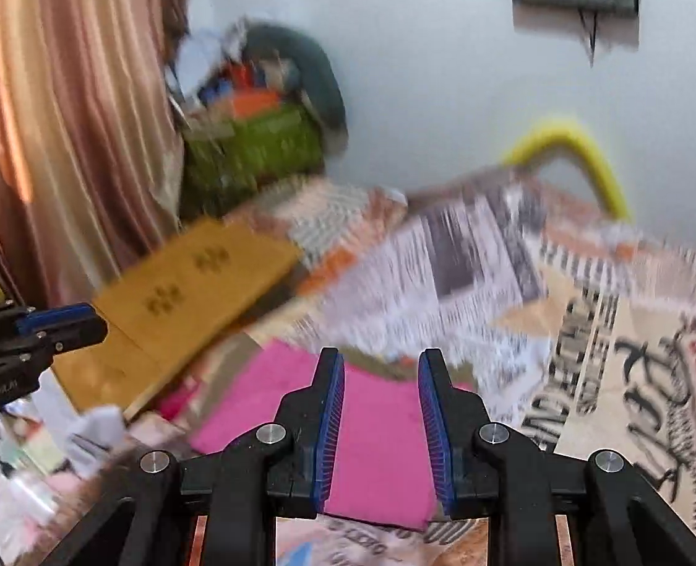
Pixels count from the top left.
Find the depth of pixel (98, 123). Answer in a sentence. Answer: From where the picture was taken, pixel (98, 123) is about 121.4 centimeters away.
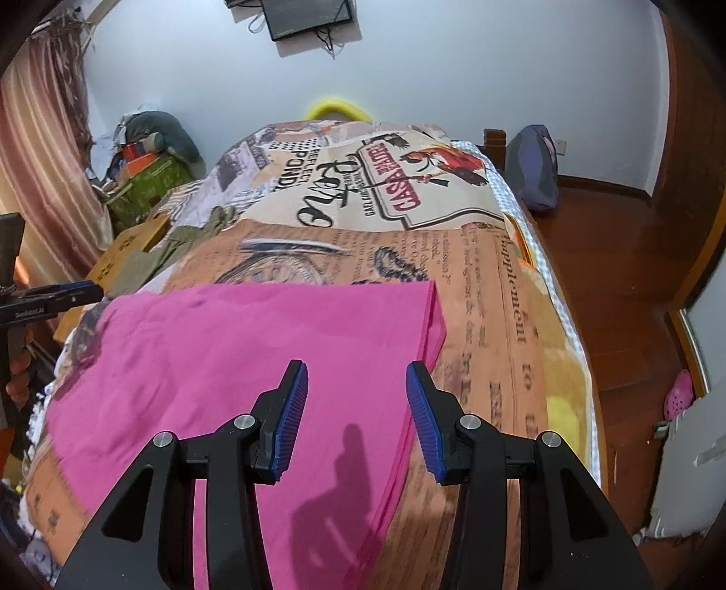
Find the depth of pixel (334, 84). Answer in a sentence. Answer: From where the picture was taken, pixel (334, 84) is about 109.3 centimeters away.
